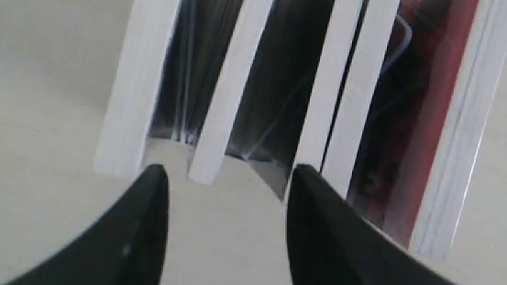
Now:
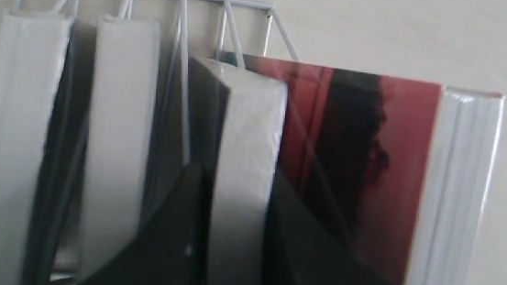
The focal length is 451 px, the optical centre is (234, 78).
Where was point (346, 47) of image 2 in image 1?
hidden
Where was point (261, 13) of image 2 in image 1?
out of view
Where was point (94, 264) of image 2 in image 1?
on the gripper
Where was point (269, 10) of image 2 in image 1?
out of view
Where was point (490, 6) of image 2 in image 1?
out of view
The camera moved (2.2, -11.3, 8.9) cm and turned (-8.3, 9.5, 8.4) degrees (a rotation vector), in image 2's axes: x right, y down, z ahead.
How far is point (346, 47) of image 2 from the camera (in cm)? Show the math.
In image 1: hidden, so can't triangulate
Depth by eye ≈ 32.2 cm
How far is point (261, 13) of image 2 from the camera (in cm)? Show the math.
In image 1: out of view, so can't triangulate
Depth by eye ≈ 31.0 cm
